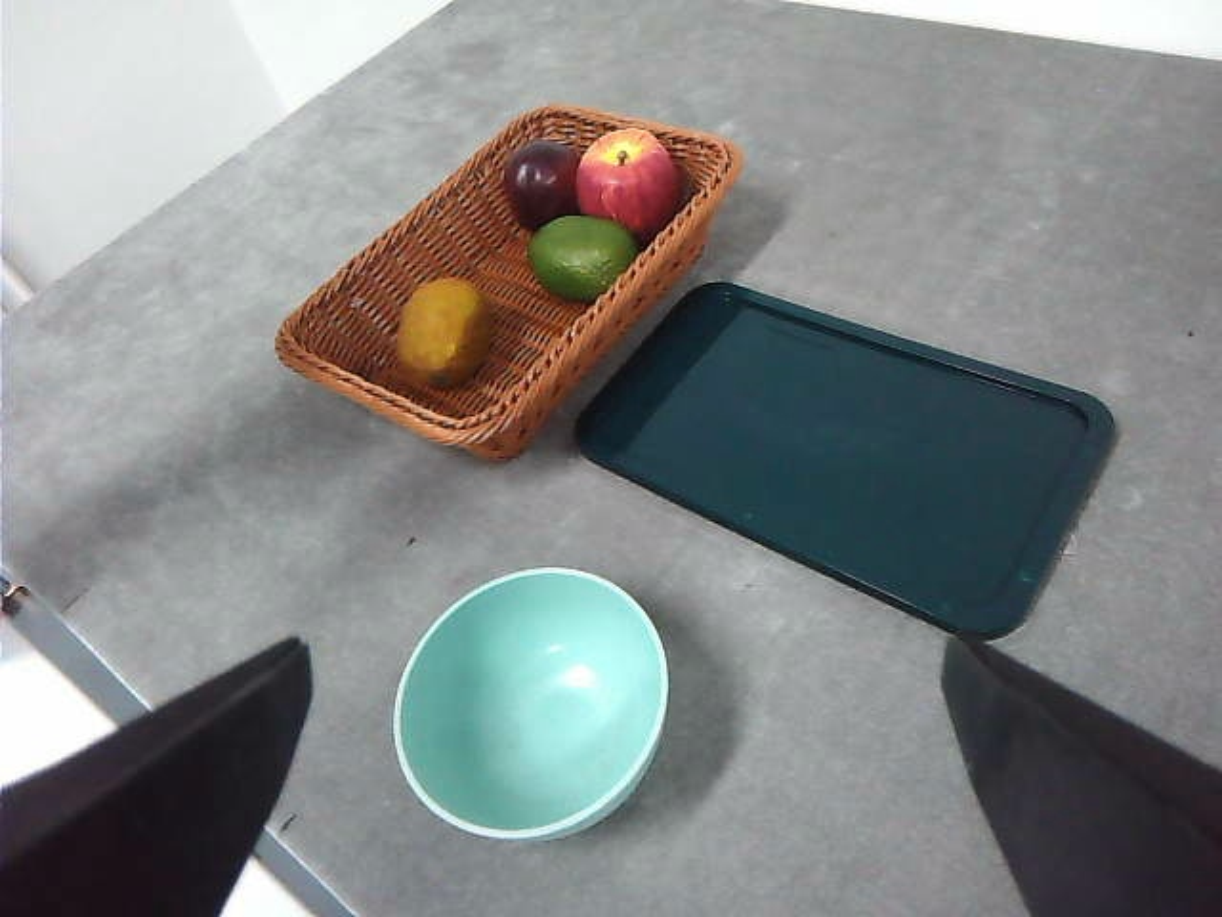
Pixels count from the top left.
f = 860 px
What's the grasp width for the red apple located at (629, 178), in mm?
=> 68mm
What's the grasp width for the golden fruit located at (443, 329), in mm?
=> 59mm
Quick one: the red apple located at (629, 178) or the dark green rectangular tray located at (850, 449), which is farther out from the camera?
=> The red apple
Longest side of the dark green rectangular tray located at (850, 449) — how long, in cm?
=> 26.8cm
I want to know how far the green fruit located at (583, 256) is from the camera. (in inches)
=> 21.3in
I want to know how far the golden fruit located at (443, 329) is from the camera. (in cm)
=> 52.6cm
